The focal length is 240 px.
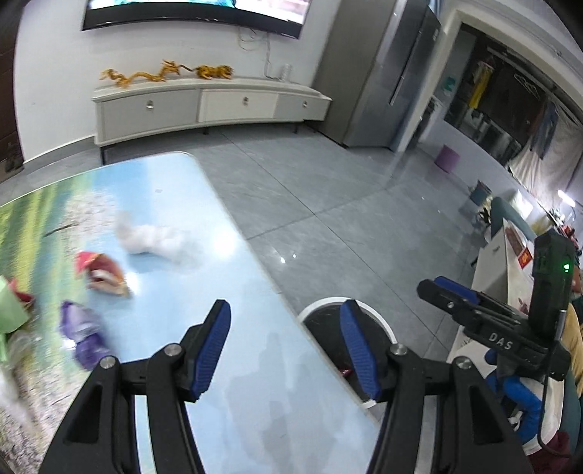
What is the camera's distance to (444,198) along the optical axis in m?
2.00

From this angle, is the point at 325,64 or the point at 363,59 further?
the point at 325,64

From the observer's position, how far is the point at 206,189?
0.31 m

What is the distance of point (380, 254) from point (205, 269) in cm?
97.4

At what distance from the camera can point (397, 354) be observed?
0.07 metres

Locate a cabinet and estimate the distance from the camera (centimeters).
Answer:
[209,106], 121.7 centimeters

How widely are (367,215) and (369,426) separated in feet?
3.92

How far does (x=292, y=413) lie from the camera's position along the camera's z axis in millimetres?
150

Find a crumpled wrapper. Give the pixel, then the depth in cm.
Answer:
(103, 273), 15.3 cm

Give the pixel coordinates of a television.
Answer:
(197, 3)

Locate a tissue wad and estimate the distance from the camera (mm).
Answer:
(151,238), 202 mm

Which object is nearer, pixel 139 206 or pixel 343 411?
pixel 343 411

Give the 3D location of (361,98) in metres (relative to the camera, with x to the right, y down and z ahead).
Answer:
(0.580, -1.133, 1.629)

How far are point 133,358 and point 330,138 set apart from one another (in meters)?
2.19

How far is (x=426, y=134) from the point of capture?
3.10 m

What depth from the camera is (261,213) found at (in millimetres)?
1012

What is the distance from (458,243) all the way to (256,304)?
5.763ft

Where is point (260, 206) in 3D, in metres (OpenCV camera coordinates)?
(-0.138, -0.137, 1.044)

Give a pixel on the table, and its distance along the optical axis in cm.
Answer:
(250, 367), 17.1 cm

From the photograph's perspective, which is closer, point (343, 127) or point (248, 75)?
point (248, 75)

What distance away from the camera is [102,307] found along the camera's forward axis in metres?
0.16

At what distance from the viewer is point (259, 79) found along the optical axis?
1.47 metres
